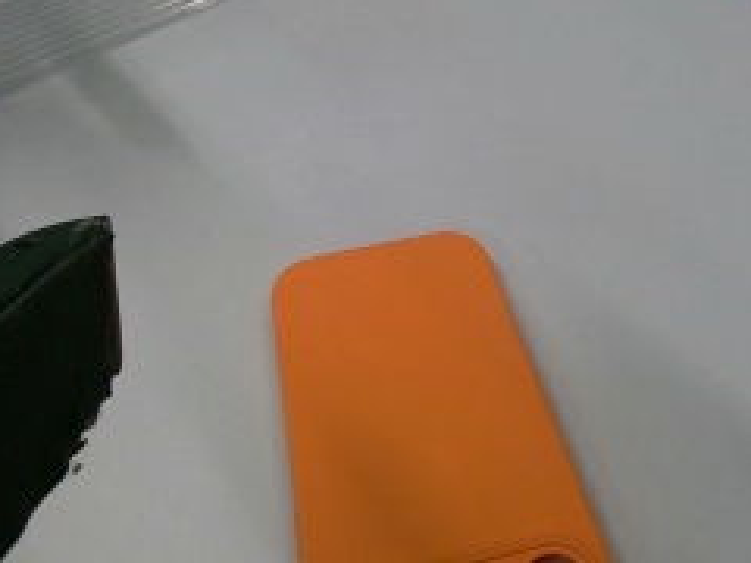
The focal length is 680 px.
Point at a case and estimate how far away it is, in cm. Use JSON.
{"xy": [417, 408], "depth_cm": 19.6}
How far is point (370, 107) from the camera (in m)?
0.312
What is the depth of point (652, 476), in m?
0.187
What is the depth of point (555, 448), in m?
0.184
